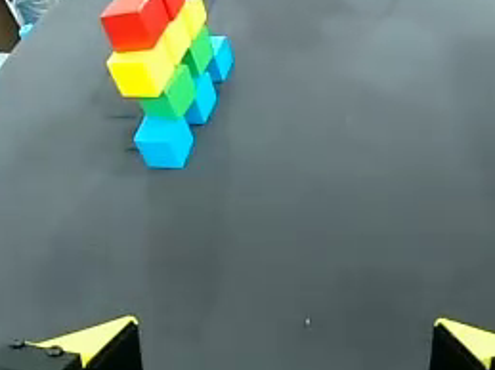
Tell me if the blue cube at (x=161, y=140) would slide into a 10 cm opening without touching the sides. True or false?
True.
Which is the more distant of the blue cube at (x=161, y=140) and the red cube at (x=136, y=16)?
The blue cube.
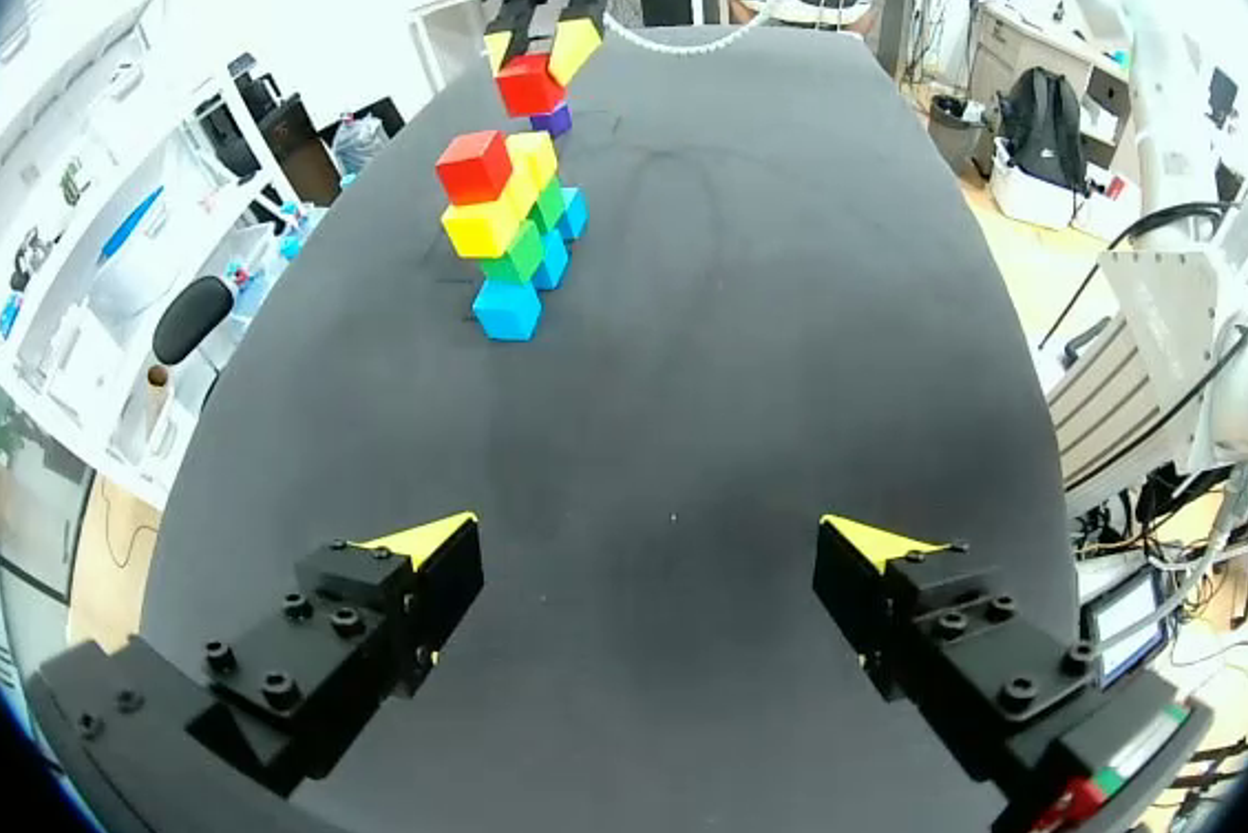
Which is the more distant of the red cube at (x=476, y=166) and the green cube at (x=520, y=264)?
The green cube.
